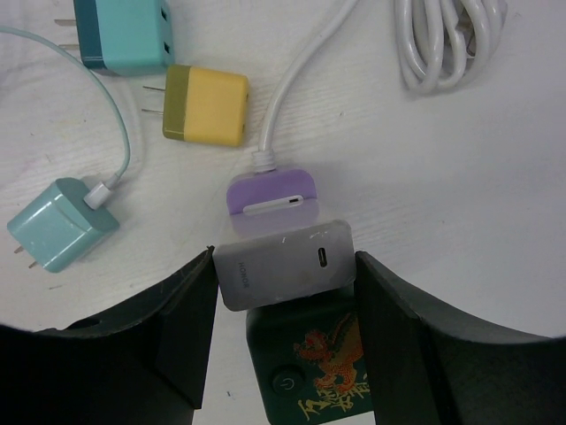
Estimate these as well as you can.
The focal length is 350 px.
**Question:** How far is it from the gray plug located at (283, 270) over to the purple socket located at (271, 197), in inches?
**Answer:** 2.4 in

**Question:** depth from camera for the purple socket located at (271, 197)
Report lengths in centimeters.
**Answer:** 18.5 cm

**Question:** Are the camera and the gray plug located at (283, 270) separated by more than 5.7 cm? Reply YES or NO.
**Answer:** YES

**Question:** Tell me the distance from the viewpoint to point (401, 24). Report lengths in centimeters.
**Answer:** 19.7 cm

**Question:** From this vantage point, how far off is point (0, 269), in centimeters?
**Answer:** 23.4 cm

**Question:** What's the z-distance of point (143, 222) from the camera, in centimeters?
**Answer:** 22.9 cm

